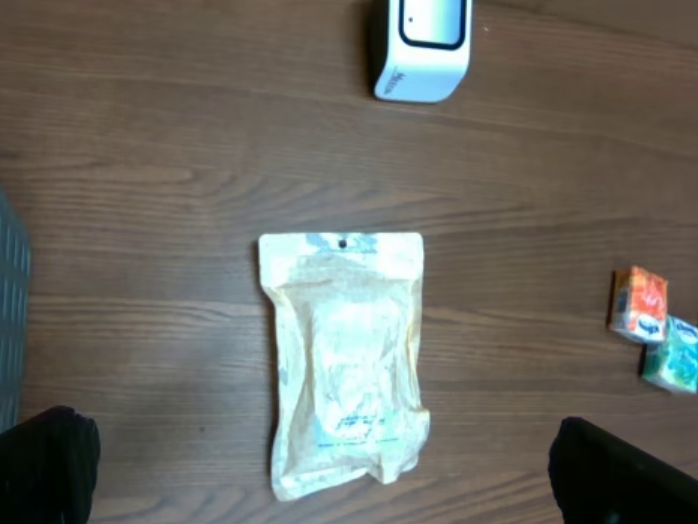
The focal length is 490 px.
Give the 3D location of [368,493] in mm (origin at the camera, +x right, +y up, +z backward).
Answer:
(17, -212, -447)

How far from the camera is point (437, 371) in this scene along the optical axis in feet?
1.613

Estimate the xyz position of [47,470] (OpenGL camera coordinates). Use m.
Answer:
(-0.052, -0.036, -0.080)

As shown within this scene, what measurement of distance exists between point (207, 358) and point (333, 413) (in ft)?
0.395

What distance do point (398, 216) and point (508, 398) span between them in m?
0.219

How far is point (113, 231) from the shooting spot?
1.361ft

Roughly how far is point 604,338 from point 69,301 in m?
0.551

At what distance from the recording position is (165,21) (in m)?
0.466

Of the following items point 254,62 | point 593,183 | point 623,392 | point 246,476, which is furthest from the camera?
point 593,183

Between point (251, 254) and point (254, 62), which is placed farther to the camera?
point (254, 62)

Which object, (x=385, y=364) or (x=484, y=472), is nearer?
(x=385, y=364)

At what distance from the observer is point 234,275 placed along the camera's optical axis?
44.3 centimetres

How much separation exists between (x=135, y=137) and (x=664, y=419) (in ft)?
2.102

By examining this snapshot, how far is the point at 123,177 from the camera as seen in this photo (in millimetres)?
426

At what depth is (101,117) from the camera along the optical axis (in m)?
0.429

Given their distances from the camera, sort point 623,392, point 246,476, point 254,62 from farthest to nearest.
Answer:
1. point 623,392
2. point 254,62
3. point 246,476

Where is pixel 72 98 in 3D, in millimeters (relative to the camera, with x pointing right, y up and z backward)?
(-250, 148, -424)

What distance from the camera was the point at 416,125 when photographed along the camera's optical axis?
0.536 m

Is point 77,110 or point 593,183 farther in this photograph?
point 593,183

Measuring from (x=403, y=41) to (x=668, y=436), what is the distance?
0.522m

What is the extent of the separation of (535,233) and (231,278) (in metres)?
0.340

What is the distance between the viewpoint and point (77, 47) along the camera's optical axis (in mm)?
434

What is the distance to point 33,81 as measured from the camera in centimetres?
41.5
